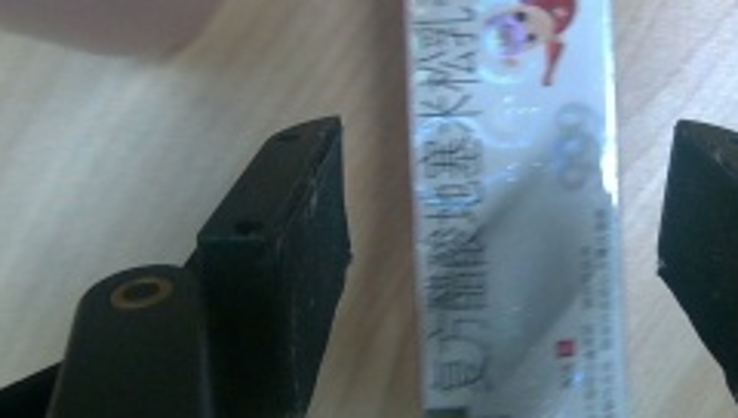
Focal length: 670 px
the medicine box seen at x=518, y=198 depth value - 124 millimetres
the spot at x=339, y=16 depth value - 148 millimetres
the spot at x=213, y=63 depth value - 151 millimetres
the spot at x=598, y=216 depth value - 123 millimetres
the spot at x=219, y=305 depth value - 77 millimetres
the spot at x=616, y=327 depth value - 125 millimetres
